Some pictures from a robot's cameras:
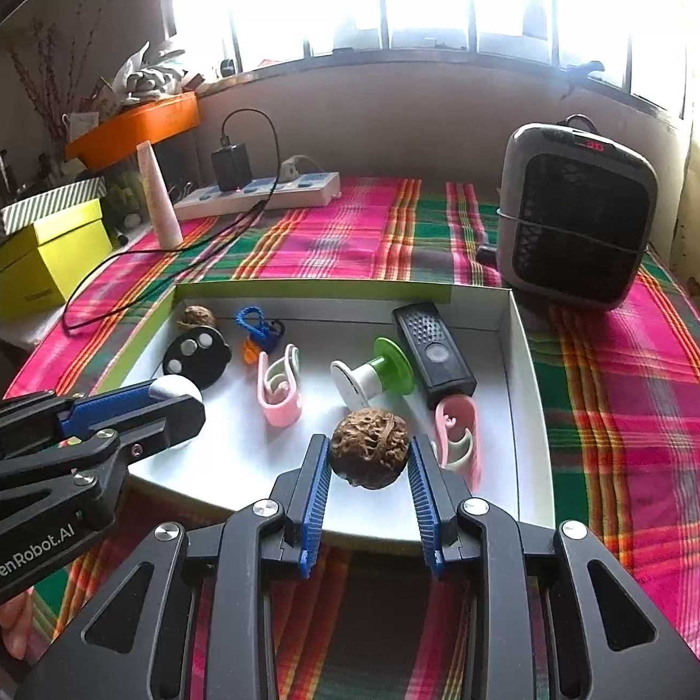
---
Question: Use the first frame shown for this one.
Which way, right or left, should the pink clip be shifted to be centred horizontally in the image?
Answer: Left.

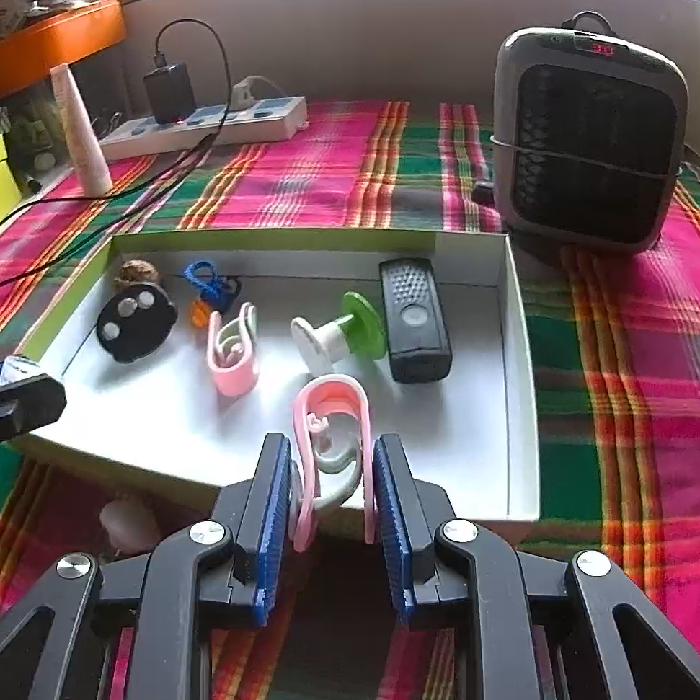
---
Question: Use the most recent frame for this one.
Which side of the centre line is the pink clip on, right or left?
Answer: Left.

